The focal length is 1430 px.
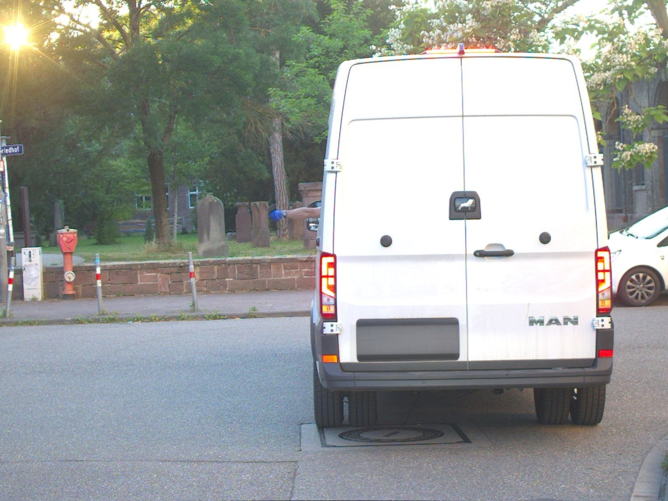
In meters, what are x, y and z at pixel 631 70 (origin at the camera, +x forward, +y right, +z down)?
(21.43, 4.46, -2.67)

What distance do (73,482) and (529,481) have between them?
2662 millimetres

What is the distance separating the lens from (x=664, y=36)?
87.2ft

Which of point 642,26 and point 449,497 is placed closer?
point 449,497

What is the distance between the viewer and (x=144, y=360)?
15.4 meters

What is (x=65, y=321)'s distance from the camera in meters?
22.3

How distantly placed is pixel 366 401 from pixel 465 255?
143 centimetres

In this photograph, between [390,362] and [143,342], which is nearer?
[390,362]

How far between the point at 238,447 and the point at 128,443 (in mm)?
768

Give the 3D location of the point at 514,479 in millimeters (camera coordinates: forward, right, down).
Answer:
(8418, 1059, 1336)

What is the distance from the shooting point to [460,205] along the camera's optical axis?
9059 mm

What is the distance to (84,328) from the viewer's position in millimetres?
20479

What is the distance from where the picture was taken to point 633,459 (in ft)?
29.7

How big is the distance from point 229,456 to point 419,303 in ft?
5.13

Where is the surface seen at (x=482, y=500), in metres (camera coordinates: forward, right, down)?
(7.86, 0.82, 1.36)

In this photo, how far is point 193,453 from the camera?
30.4ft

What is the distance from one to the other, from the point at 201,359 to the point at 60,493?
7.36 meters

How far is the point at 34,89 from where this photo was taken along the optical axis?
41325 mm

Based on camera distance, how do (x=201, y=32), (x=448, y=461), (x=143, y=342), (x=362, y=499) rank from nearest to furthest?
1. (x=362, y=499)
2. (x=448, y=461)
3. (x=143, y=342)
4. (x=201, y=32)

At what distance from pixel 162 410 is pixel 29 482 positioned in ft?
10.2

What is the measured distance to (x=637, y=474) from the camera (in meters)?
8.61

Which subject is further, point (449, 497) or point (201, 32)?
point (201, 32)

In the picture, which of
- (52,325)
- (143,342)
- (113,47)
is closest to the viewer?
(143,342)
